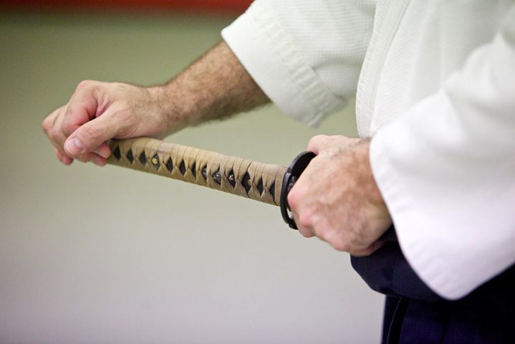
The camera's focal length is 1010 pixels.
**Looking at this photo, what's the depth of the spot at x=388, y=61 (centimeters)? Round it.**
Looks like 94 centimeters.

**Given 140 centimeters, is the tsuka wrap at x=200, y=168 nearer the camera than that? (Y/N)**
Y

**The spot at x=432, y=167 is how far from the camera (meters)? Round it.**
The camera is 0.83 meters from the spot at x=432, y=167.

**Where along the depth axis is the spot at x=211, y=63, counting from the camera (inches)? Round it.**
46 inches from the camera.

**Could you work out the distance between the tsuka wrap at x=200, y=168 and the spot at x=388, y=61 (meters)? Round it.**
Looks like 0.23 meters.

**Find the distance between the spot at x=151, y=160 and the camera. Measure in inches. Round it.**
It's roughly 43 inches from the lens.

